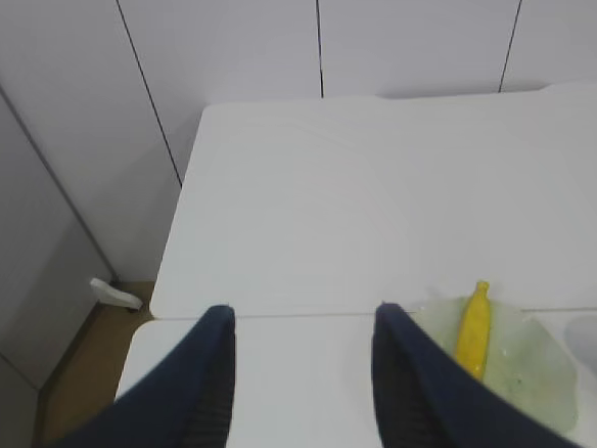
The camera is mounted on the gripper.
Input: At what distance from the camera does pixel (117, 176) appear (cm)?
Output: 138.4
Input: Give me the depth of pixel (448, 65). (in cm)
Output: 110.7
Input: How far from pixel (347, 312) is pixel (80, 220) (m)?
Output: 1.061
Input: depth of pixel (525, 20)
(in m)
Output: 1.028
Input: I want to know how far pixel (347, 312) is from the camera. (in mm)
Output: 759
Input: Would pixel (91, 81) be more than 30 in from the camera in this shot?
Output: Yes.
